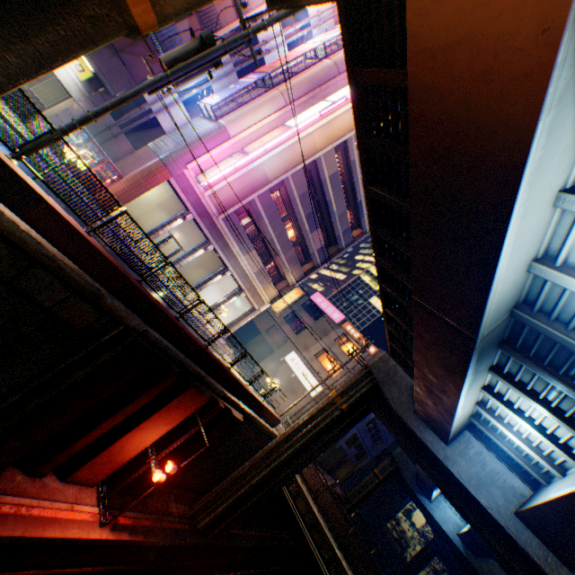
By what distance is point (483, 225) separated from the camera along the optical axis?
5195 millimetres

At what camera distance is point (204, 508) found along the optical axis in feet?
55.9

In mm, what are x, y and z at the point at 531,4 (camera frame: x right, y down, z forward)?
(2607, -3029, 3072)

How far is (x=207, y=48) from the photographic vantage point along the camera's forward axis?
26.8ft

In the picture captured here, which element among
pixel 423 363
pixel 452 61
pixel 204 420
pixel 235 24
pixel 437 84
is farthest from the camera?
pixel 235 24

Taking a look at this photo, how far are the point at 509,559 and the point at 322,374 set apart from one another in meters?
20.7

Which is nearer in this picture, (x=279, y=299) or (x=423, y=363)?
(x=423, y=363)

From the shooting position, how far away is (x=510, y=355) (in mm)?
8586

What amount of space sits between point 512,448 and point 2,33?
19338mm

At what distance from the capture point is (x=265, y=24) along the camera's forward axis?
8.19 meters

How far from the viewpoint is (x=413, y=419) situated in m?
16.0

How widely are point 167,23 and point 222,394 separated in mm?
13821

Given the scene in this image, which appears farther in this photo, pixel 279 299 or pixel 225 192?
pixel 279 299

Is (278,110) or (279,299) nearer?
(278,110)

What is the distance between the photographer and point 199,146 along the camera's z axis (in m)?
18.0

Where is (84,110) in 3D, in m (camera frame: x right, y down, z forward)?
(-10.23, -8.91, 14.52)

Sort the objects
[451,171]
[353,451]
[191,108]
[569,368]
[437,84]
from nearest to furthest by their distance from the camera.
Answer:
[437,84], [451,171], [569,368], [191,108], [353,451]

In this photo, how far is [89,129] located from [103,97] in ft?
17.9

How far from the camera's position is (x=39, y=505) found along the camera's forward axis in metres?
9.87

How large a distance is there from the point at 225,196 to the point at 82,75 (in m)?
9.32

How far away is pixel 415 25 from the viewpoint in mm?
4160

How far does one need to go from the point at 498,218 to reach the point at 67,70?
60.9 feet

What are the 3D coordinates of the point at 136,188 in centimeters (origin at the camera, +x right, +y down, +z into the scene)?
(-917, -601, 1741)
